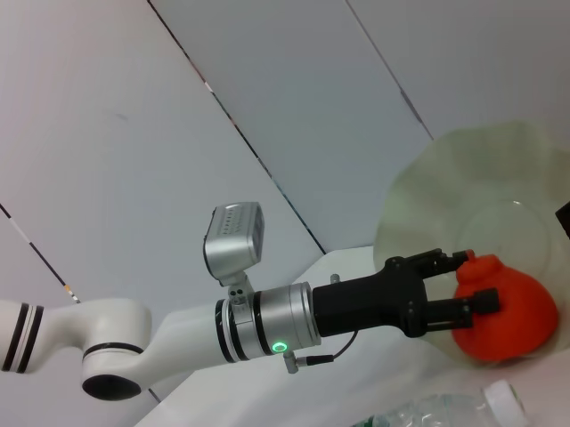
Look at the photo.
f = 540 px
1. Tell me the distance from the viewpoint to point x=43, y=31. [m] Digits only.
0.851
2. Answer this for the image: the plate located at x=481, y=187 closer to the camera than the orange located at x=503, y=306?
no
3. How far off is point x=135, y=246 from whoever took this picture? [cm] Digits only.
91.0
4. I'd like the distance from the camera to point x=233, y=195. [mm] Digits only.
992
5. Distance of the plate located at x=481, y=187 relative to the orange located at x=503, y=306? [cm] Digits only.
14.0
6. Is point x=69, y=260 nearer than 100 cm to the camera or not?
yes
